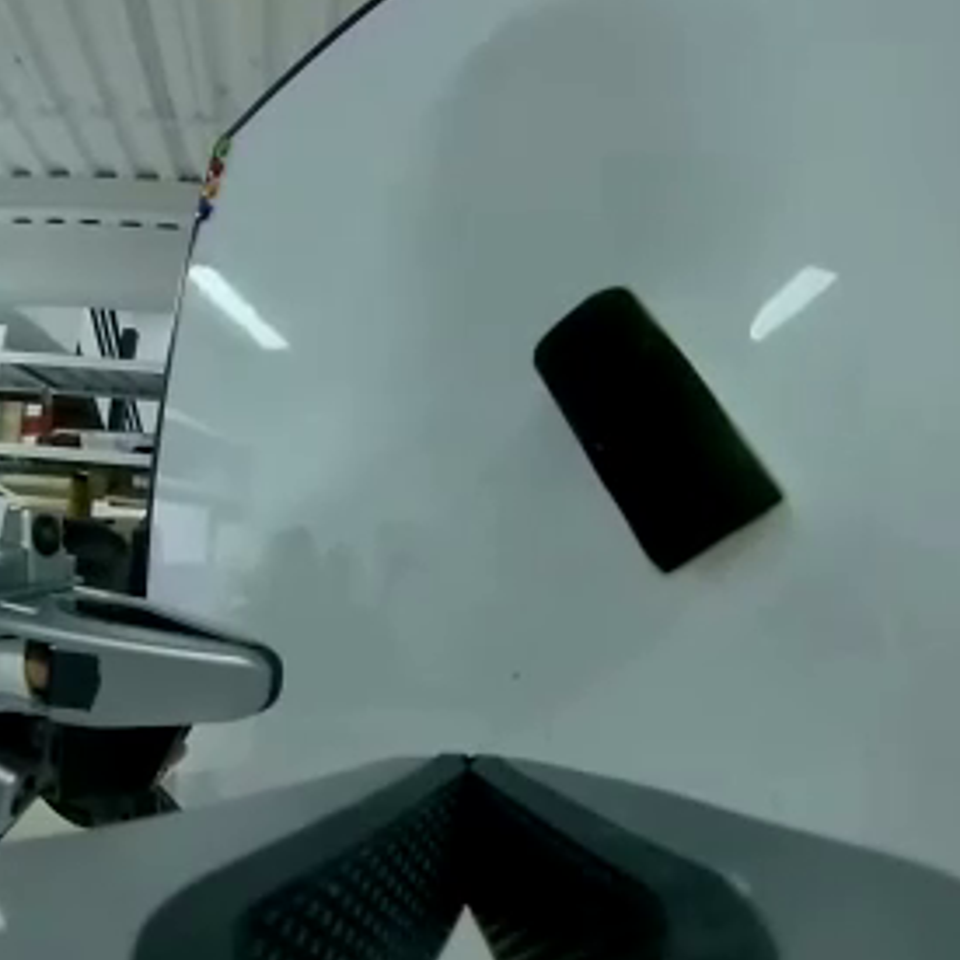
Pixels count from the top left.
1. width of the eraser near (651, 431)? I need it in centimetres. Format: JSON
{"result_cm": 6.2}
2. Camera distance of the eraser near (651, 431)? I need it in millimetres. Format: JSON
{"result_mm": 226}
